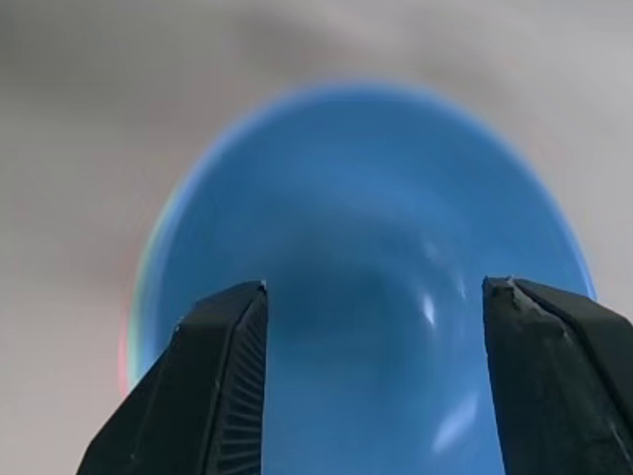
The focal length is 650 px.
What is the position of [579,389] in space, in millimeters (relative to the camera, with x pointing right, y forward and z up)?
(27, 66, -16)

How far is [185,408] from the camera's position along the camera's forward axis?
6.5cm

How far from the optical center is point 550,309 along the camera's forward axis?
7.9 cm

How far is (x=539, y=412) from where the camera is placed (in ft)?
0.24

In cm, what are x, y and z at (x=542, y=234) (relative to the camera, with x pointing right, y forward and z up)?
(7.0, 19.9, 0.1)

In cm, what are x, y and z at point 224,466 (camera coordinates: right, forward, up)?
(-0.9, 6.4, -2.3)

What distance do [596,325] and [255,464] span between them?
0.04m

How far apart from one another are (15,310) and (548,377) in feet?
0.52

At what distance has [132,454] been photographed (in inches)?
2.43

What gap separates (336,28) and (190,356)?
0.21 metres

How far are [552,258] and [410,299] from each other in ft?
0.15

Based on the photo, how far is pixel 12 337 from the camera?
0.18 m

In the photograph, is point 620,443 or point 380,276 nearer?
point 620,443

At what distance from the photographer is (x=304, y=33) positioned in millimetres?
247

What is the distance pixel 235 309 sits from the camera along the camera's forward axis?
0.266ft

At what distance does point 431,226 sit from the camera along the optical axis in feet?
0.67

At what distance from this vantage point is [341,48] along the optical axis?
0.830 feet

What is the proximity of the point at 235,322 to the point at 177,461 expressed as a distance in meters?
0.02
